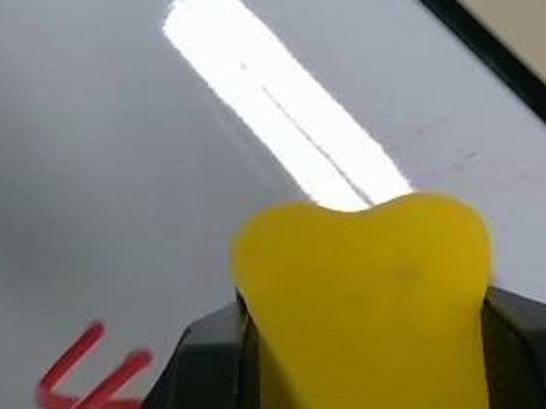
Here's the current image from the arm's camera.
### Given 0.2 meters, is the surface at (451, 148) nearer the camera than that? (Y/N)
Y

### distance from the surface at (533, 86) to the surface at (52, 109), in metres?
about 0.084 meters

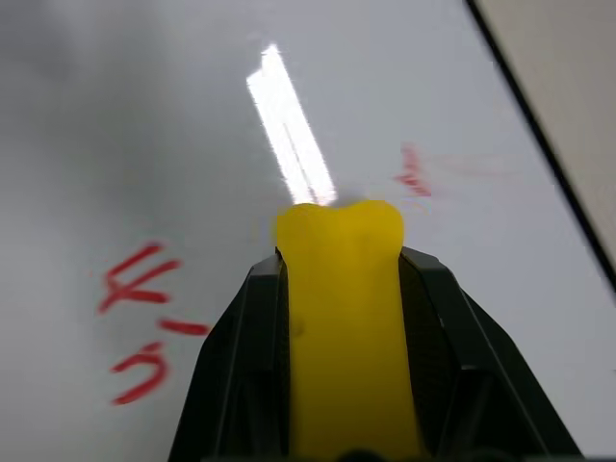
### Given 0.14 meters, is the surface at (240, 338) nearer the camera than that? (Y/N)
Y

### distance from the surface at (158, 322) to the surface at (222, 334), in metres?
about 0.055 meters

